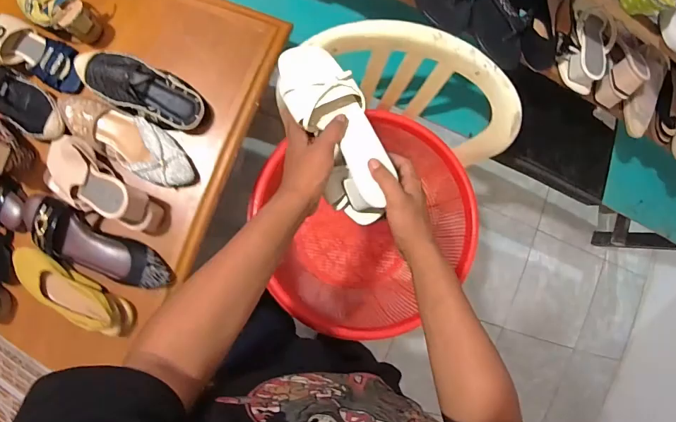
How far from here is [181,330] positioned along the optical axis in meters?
0.382

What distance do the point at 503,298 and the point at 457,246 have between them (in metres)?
0.742

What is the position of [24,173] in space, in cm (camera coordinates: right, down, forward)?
(-57.7, -5.2, 64.8)

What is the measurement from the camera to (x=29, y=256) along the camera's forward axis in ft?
1.914

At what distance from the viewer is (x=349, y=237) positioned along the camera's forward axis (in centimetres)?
104.0

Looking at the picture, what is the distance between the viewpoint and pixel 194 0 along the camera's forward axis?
0.680 m

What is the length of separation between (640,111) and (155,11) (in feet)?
3.129

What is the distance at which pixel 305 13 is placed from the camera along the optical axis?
847mm

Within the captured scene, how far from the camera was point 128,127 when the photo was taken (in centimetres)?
63.9

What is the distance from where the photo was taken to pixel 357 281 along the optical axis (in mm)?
1028

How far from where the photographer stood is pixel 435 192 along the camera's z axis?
1.027m

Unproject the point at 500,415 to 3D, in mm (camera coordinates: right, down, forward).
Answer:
(175, 227, 414)

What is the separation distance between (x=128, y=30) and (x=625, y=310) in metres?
2.024

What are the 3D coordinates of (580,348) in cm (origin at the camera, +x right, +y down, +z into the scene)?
(100.4, 59.9, 154.9)

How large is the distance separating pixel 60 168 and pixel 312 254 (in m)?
0.592

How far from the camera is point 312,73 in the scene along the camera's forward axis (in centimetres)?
53.6
